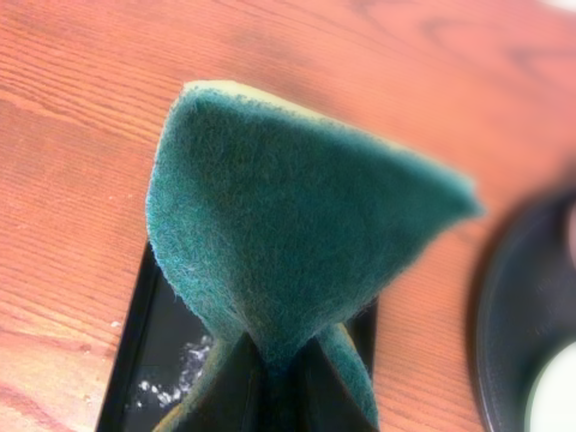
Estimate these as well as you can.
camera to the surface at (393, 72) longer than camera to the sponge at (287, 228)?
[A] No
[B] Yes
B
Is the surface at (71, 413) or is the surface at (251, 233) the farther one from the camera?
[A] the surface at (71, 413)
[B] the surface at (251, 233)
A
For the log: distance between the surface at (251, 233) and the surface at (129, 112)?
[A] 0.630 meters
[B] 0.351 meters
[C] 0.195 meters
B
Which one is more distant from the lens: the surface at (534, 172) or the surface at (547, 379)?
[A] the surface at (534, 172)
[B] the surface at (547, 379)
A
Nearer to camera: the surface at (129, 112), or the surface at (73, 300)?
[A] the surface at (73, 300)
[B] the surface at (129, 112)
A
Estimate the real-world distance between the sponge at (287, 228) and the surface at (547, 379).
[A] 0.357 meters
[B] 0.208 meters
A
